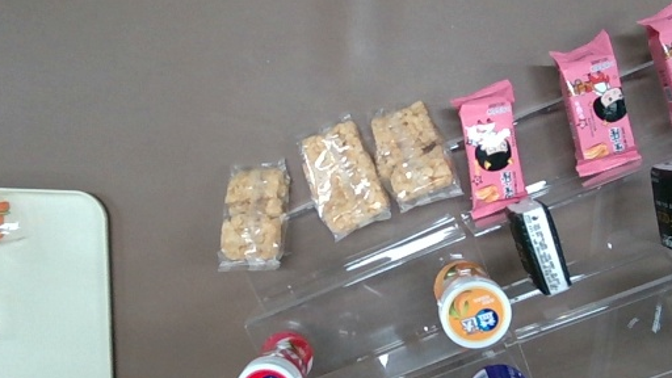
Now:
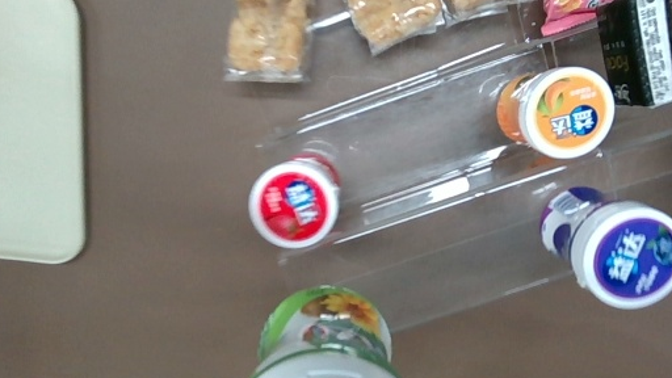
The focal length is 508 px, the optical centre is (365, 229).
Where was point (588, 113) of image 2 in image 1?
[490, 314]
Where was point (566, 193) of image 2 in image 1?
[483, 372]
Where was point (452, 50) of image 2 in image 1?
[406, 223]
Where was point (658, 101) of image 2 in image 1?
[553, 291]
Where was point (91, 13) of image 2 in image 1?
[115, 211]
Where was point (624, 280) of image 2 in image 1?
out of view
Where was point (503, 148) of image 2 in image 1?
hidden
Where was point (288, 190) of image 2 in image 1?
out of view
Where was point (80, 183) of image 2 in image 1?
[108, 345]
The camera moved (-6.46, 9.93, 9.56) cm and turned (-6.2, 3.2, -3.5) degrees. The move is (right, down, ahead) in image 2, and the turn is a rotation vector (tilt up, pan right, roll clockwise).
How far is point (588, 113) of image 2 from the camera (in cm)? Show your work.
Same point in image 1: (490, 314)
Lens distortion: small
Without the rotation = (490, 314) rotated by (6.2, -3.2, 3.5) degrees = (455, 264)
Shift in y = 264 - 113 = 151 px
Pixels from centre = 264 - 229 = 35 px
Depth = (focal length * move down - pixels from centre * move ahead) / shift = (508 * 9.93 - 35 * 9.56) / 151 = (5044.44 - 334.6) / 151 = 4709.84 / 151 = 31.2 cm
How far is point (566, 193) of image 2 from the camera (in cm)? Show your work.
Same point in image 1: (483, 372)
Lens distortion: small
Without the rotation = (483, 372) rotated by (6.2, -3.2, 3.5) degrees = (444, 319)
Shift in y = 319 - 193 = 126 px
Pixels from centre = 319 - 229 = 90 px
Depth = (focal length * move down - pixels from centre * move ahead) / shift = (508 * 9.93 - 90 * 9.56) / 126 = (5044.44 - 860.4) / 126 = 4184.04 / 126 = 33.2 cm
